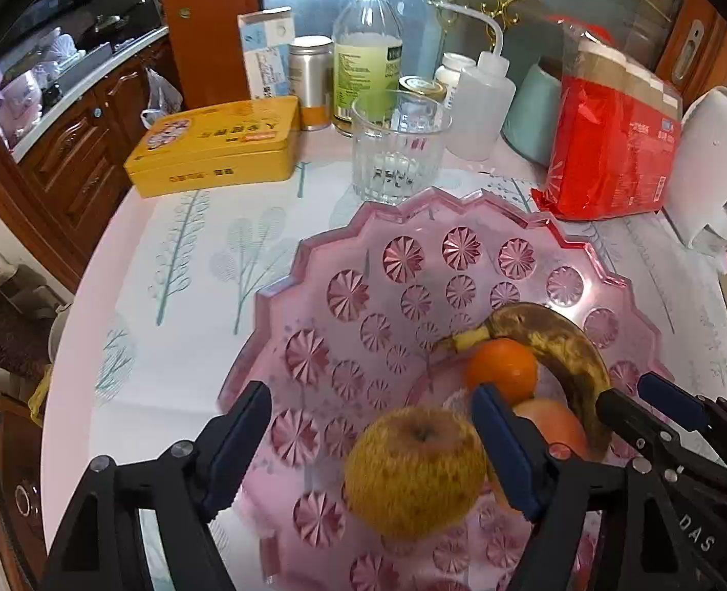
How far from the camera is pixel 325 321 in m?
0.171

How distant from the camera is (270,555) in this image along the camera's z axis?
0.091 meters

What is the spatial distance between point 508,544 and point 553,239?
8.07 inches

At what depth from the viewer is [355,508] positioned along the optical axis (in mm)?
118

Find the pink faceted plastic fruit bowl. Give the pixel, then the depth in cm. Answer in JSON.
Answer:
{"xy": [420, 254], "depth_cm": 20.1}

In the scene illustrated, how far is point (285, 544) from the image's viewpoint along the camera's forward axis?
0.099 m

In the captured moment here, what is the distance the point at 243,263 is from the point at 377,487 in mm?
194

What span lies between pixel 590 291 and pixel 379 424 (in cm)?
17.7

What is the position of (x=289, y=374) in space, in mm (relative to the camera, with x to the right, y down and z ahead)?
(-37, 39, 151)

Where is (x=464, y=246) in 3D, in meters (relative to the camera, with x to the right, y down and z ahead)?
(0.069, -0.034, 0.206)

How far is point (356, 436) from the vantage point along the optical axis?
6.61 inches

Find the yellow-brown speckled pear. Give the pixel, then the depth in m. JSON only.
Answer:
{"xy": [415, 469], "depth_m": 0.113}

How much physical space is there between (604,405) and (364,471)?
126mm

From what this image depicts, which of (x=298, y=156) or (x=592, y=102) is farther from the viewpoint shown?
(x=298, y=156)

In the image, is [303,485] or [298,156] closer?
[303,485]

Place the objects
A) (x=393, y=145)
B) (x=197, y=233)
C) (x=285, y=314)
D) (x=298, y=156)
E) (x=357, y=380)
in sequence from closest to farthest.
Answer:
(x=285, y=314) < (x=357, y=380) < (x=393, y=145) < (x=197, y=233) < (x=298, y=156)

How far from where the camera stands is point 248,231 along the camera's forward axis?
10.10 inches

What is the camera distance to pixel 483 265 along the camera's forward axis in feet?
0.687

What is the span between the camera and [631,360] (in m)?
0.161
